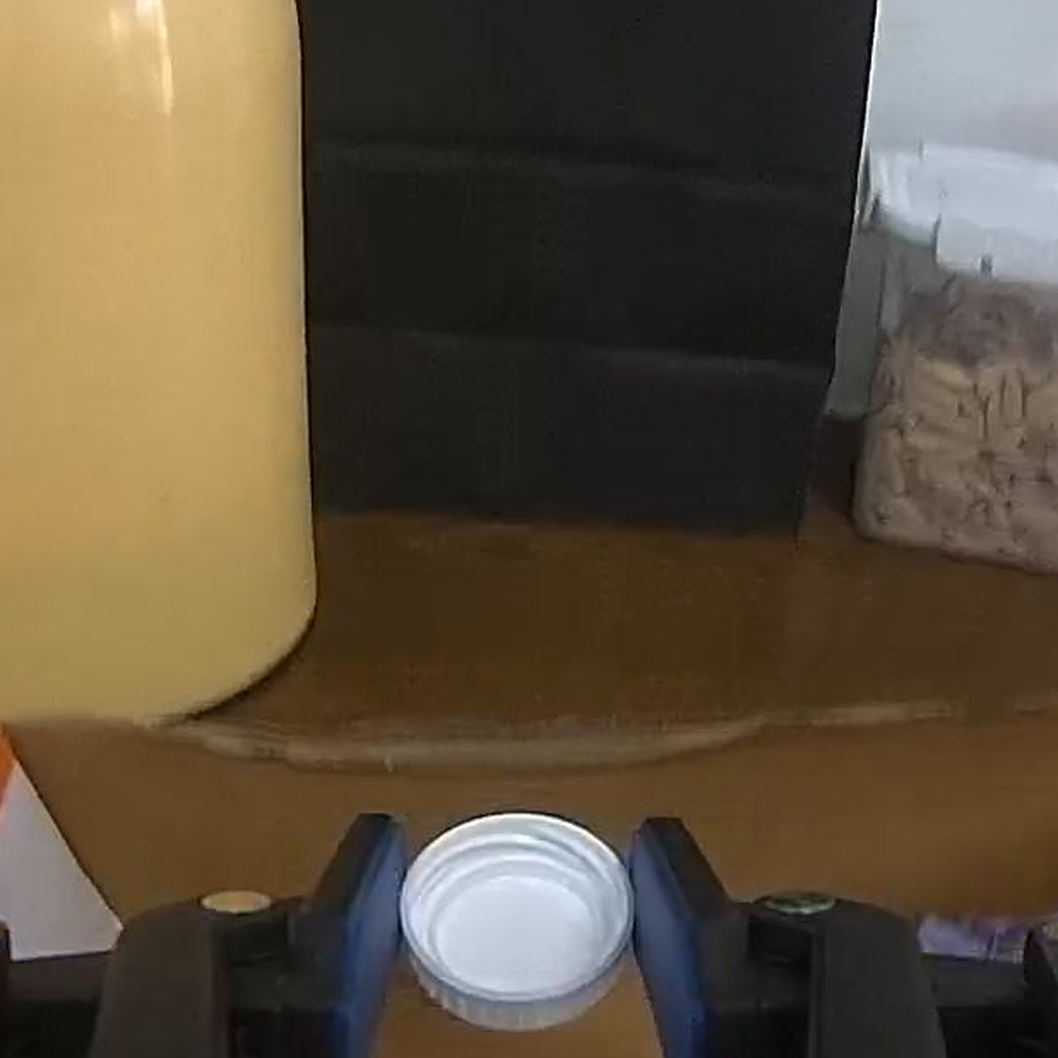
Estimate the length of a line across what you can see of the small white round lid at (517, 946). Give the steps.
Real size ≈ 2.4 cm
Opposite edges: (517, 814), (517, 1031)
Apparent size = 1031 - 814 = 217 px
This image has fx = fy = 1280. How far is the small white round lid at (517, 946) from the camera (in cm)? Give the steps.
Distance = focal length * real size / apparent size = 1280 * 2.4 / 217 = 14.2 cm
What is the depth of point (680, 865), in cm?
12.6
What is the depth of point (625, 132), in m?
0.39
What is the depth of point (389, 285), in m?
0.42
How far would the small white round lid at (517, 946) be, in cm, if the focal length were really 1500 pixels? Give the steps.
Distance = focal length * real size / apparent size = 1500 * 2.4 / 217 = 16.6 cm
